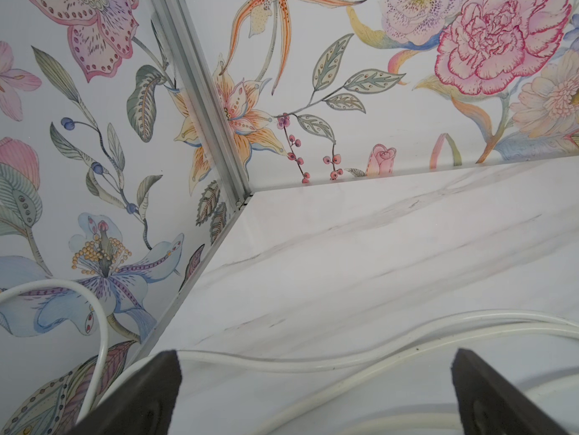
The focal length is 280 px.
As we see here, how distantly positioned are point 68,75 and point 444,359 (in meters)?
0.445

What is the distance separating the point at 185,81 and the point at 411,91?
360 millimetres

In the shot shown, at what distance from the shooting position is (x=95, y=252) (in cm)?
34.3

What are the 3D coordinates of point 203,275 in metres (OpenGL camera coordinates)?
(-0.103, -0.066, -0.361)

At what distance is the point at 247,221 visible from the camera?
442 millimetres

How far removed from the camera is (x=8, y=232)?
0.904ft

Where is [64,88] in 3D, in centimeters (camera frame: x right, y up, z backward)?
(-23.8, 13.0, -32.3)

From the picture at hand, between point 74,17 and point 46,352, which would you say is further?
point 74,17

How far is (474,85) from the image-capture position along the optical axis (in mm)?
376

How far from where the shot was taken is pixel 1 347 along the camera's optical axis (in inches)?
10.50

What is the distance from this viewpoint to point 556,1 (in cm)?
30.8

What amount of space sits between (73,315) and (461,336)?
369 millimetres

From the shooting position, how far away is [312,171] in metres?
0.517

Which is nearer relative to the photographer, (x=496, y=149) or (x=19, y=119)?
(x=19, y=119)

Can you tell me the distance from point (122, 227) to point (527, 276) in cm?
44.1

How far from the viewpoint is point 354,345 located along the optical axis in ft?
0.752

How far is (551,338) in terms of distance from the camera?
0.612 ft

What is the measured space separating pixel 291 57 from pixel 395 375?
1.351 ft

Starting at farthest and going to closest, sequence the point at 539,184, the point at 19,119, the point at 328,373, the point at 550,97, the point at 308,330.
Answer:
1. the point at 550,97
2. the point at 539,184
3. the point at 19,119
4. the point at 308,330
5. the point at 328,373

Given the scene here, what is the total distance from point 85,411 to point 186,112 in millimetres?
382

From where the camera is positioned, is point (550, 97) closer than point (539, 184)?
No

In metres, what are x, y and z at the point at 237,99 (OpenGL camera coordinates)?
(-0.086, 0.189, -0.489)

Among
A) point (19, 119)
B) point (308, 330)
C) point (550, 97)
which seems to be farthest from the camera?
point (550, 97)
